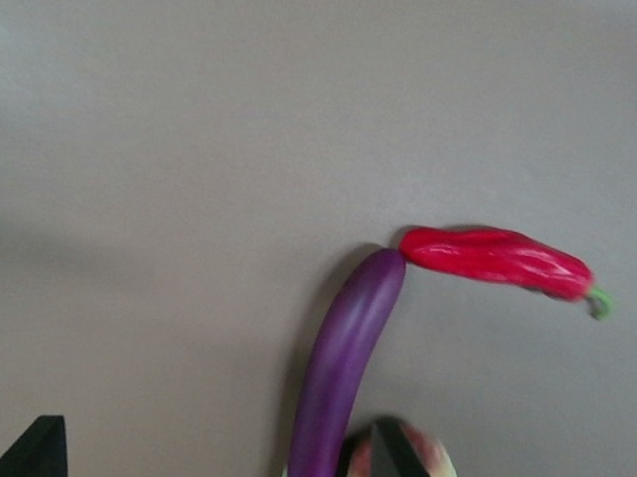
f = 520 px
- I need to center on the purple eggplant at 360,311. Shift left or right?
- Should be right.
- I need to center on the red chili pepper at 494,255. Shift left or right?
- Should be right.
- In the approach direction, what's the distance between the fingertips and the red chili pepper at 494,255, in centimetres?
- Still 19.6 cm.
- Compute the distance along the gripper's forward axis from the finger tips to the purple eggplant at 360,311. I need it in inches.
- It's 7.3 in.
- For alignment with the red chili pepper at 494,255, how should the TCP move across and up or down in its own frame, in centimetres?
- You'd move 17.6 cm to the right and 4.4 cm up.
